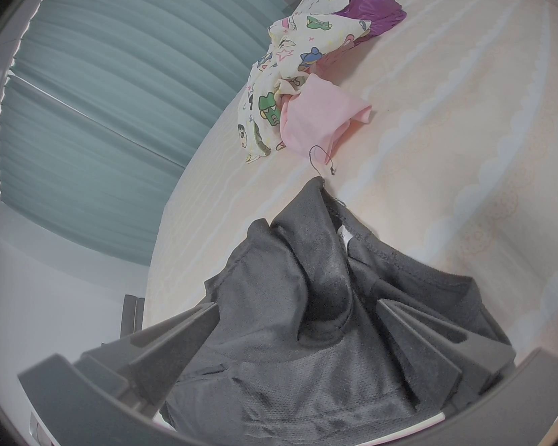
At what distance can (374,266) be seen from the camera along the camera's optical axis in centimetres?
10.1

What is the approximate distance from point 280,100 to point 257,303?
0.234 meters

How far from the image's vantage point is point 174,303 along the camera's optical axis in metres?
0.380

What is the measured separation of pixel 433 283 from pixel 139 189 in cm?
205.7

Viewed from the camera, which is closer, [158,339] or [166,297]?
[158,339]

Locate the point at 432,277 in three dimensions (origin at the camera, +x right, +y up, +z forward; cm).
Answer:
(8.5, -3.1, 7.4)

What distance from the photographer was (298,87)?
0.598 ft

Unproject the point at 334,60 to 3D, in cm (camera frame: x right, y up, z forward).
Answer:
(9.8, 30.5, 24.0)

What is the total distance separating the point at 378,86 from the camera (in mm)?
149

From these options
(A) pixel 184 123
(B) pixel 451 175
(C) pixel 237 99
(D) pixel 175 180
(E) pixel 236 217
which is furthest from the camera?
(D) pixel 175 180

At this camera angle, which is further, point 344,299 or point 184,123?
point 184,123

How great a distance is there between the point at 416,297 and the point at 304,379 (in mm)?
93

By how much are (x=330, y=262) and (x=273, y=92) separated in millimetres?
212

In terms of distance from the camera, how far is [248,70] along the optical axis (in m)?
1.089

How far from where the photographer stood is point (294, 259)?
0.137 metres

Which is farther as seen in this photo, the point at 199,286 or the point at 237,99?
the point at 237,99

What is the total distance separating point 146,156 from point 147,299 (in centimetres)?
123.3

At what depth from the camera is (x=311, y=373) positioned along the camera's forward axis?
9.6cm

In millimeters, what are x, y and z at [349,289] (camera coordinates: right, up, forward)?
(44, -42, 99)

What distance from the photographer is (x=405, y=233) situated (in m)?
0.097

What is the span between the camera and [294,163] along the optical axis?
210 millimetres

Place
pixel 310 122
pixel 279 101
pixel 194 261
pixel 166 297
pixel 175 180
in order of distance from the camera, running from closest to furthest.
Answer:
pixel 310 122, pixel 279 101, pixel 194 261, pixel 166 297, pixel 175 180

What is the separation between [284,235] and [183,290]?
1.057ft
